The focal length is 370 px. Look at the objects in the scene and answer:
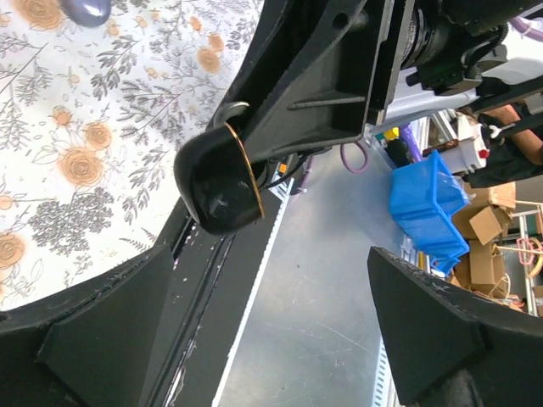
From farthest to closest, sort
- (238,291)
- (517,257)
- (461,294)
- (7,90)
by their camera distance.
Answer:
(517,257) > (238,291) > (7,90) > (461,294)

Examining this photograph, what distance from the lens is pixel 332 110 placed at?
20.2 centimetres

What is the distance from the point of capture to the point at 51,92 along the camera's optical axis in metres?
0.369

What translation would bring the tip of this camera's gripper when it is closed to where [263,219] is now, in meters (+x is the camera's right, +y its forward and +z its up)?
(-0.010, 0.391, -0.003)

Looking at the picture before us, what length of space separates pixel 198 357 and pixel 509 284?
3.564m

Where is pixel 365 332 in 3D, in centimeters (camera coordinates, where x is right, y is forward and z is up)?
(17.3, 66.9, -23.9)

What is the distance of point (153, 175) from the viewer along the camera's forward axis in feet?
1.418

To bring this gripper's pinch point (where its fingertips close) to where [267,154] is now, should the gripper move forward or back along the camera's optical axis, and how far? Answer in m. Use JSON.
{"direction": "forward", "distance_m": 0.033}

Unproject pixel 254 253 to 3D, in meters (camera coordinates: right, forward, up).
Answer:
(-0.023, 0.514, -0.070)

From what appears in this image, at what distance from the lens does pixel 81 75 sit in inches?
15.56

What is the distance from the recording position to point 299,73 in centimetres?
17.4

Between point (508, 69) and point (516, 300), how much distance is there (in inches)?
137.21

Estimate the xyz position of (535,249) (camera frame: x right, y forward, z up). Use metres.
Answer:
(2.508, 3.411, -0.439)

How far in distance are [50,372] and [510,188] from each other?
333.0cm

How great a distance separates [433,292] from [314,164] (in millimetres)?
587

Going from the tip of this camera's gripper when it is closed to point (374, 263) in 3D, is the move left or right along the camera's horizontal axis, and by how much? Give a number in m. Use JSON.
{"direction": "right", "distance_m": 0.042}

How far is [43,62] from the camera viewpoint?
36.9cm

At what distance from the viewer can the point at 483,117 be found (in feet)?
4.292

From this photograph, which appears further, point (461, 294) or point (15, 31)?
point (15, 31)

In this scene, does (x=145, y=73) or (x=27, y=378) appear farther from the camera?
(x=145, y=73)

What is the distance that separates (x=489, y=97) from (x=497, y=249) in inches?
132.17

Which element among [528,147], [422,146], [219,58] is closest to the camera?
[219,58]

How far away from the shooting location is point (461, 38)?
27.4 cm

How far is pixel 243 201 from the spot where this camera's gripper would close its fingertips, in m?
0.027

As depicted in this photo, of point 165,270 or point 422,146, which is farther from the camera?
point 422,146

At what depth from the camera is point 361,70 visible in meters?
0.192

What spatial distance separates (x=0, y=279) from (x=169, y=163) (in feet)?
0.695
